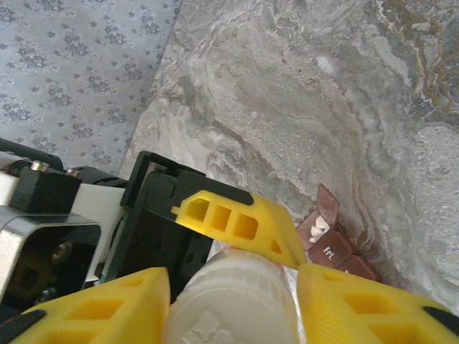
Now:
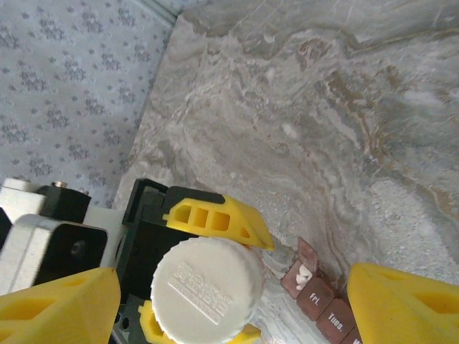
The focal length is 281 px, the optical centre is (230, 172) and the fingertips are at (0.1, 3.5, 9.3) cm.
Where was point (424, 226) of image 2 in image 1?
out of view
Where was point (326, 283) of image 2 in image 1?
[345, 238]
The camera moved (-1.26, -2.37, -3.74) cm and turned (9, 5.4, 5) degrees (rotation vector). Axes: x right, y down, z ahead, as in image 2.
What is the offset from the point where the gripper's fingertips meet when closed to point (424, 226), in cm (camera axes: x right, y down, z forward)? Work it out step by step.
In image 1: out of view, so can't triangulate
Depth ≈ 26.3 cm
Right of the camera ≈ 18.4 cm
Down from the camera ≈ 5.2 cm
Offset = (right, down, depth) - fingertips = (18.4, 5.2, 26.3) - (0.1, 3.5, 9.3) = (18.3, 1.7, 17.0) cm
Would closing now pinch that exact spot? no
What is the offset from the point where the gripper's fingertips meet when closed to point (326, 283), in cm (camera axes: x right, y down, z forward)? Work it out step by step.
In image 1: (345, 238)
Lens distortion: small
Corrected for the turn = (345, 238) rotated by (-9, -5.4, -5) degrees = (327, 274)
Shift in y = 274 - 283 = -9 px, too small to triangulate
Depth ≈ 29.5 cm
Right of the camera ≈ 10.2 cm
Down from the camera ≈ 11.8 cm
Offset = (right, down, depth) - fingertips = (10.2, 11.8, 29.5) - (0.1, 3.5, 9.3) = (10.1, 8.3, 20.2) cm
Would closing now pinch that exact spot? no
